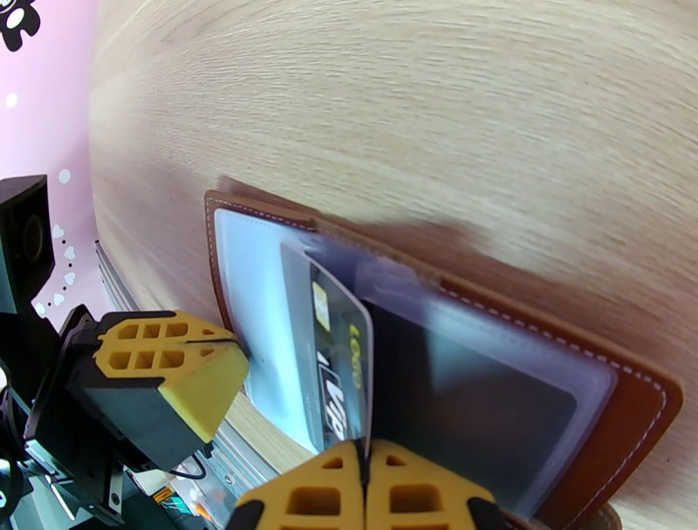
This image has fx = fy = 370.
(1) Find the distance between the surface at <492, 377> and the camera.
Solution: 7.1 centimetres.
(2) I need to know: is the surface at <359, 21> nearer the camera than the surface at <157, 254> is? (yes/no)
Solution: Yes.
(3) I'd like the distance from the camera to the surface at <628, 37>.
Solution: 3.9 centimetres.
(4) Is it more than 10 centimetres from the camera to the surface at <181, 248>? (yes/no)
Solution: Yes.
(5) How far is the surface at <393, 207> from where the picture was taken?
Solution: 8.6 centimetres.
